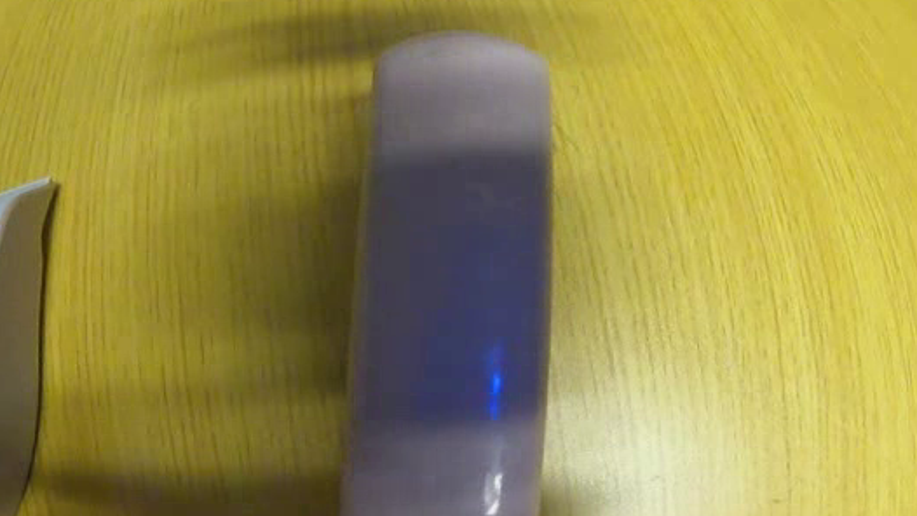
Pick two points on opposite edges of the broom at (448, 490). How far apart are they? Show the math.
Real size ≈ 3.6 cm
Opposite edges: (344, 483), (537, 497)
Size in pixels = √((537 - 344)² + (497 - 483)²) = 194 px
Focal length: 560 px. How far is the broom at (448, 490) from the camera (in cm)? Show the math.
Depth = focal length × real size / size in pixels = 560 × 3.6 / 194 = 10.4 cm
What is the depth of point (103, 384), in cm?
15.3
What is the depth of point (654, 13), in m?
0.15
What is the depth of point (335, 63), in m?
0.16
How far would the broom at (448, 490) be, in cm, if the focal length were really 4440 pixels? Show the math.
Depth = focal length × real size / size in pixels = 4440 × 3.6 / 194 = 82.4 cm
